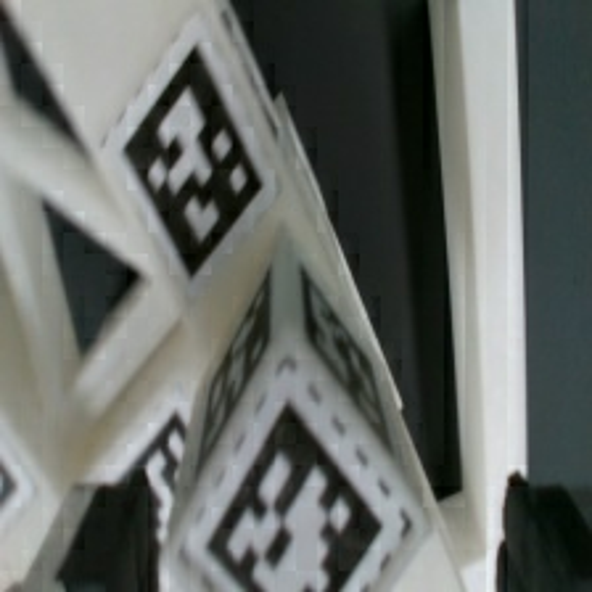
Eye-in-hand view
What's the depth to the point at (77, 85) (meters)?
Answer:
0.107m
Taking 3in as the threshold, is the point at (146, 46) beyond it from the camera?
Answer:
Yes
